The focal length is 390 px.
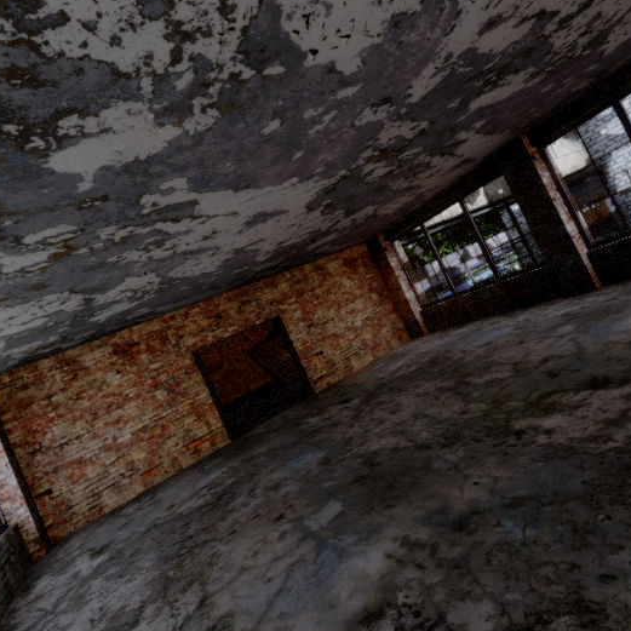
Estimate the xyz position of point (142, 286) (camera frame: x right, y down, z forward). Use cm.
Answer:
(-262, -44, 573)

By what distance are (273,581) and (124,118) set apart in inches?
131

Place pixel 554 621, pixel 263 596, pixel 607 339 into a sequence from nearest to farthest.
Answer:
pixel 554 621 → pixel 263 596 → pixel 607 339

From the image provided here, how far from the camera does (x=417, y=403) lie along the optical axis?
5.46 m

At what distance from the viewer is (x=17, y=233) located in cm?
291

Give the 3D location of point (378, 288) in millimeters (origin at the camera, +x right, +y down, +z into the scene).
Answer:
(1846, -793, 11584)

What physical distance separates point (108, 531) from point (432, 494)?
18.0 feet

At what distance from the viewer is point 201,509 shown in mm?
5107

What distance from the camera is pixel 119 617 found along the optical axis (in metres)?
3.32

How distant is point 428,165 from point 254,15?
5.06 meters

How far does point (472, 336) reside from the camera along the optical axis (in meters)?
8.23

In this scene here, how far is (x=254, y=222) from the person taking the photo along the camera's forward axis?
525 centimetres

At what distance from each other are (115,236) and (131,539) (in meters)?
4.09

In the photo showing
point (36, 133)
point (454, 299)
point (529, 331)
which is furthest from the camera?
point (454, 299)

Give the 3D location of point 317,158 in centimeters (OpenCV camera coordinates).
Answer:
(2, -169, 415)

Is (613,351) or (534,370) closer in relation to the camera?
(613,351)

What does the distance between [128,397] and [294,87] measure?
7.15m

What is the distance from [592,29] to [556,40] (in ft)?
1.77

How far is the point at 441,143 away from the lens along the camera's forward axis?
5667 mm

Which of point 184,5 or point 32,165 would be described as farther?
point 32,165

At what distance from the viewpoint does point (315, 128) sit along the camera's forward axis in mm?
3510

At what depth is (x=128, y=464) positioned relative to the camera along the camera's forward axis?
7615mm

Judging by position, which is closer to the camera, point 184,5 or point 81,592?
point 184,5
